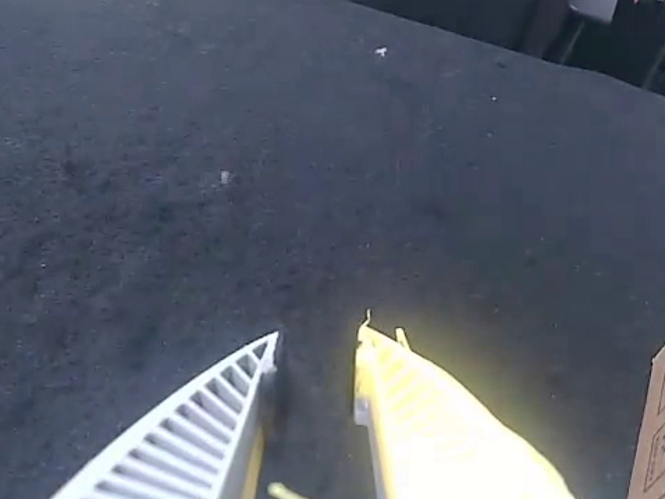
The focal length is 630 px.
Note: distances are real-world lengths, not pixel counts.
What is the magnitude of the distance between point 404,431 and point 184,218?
20.1 centimetres

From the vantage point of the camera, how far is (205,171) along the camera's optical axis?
30.2 cm

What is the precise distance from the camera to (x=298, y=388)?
0.757ft

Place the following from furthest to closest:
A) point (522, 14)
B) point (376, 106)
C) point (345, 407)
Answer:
point (522, 14) > point (376, 106) > point (345, 407)

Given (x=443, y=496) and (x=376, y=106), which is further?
(x=376, y=106)

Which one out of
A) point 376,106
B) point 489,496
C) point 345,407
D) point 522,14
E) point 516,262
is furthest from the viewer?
point 522,14

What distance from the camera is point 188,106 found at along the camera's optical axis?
13.15 inches

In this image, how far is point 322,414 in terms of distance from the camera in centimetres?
22.5

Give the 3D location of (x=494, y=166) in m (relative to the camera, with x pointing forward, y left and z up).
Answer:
(0.330, -0.085, 0.044)

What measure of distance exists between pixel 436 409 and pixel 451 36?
0.363m

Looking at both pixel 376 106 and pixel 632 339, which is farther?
pixel 376 106

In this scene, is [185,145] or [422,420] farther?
[185,145]

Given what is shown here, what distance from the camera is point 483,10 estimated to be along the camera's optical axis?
56.2 cm

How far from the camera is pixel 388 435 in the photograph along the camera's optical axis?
101 millimetres

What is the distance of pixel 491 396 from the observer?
0.776 ft

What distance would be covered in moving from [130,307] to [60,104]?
0.447 ft

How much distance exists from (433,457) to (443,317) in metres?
0.171

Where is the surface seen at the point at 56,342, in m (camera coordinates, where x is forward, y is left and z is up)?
(0.234, 0.099, -0.033)

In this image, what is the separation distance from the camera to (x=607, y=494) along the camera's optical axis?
0.710 ft

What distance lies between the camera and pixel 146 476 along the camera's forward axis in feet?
0.302

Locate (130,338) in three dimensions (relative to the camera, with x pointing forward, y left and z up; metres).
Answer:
(0.238, 0.075, -0.033)

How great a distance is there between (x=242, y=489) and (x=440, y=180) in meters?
0.236

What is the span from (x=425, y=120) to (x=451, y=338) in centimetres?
14.6
